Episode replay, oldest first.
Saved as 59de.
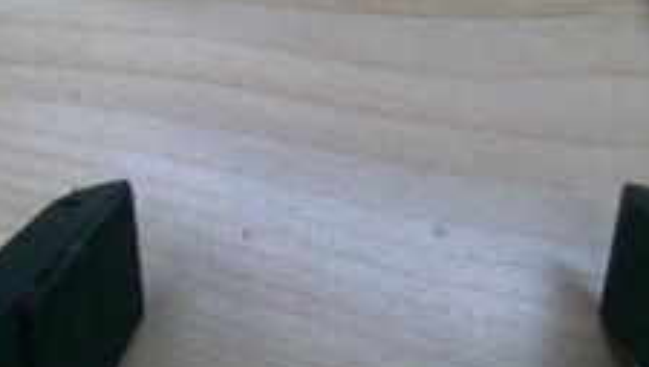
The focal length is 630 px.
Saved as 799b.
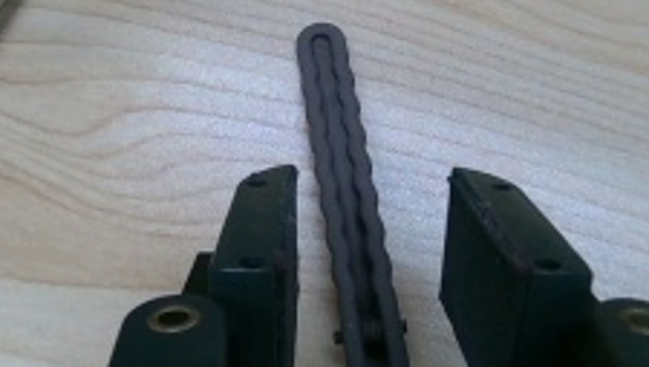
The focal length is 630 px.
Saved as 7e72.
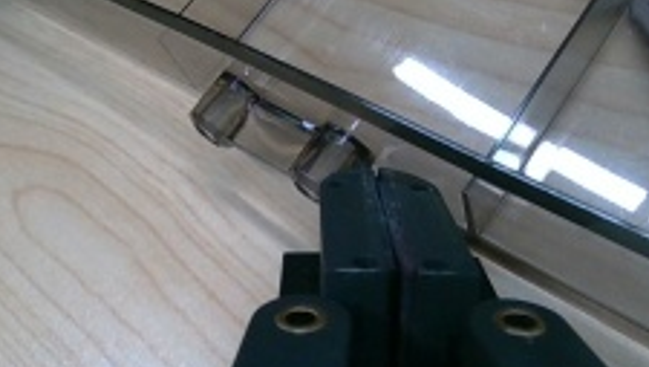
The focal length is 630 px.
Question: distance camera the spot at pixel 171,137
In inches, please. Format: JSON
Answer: {"value_in": 5.5}

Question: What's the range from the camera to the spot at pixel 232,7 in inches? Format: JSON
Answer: {"value_in": 6.1}

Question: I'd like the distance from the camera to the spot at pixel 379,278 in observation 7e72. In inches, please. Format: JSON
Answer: {"value_in": 2.8}

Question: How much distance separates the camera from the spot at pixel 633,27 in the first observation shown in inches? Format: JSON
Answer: {"value_in": 5.2}

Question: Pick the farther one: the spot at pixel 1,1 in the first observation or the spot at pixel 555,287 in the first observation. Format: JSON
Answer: {"value": "spot at pixel 1,1 in the first observation"}

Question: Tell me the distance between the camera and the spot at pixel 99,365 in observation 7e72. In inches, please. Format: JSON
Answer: {"value_in": 4.6}

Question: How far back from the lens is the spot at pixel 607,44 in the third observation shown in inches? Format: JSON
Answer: {"value_in": 4.7}

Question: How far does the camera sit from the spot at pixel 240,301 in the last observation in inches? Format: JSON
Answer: {"value_in": 4.6}

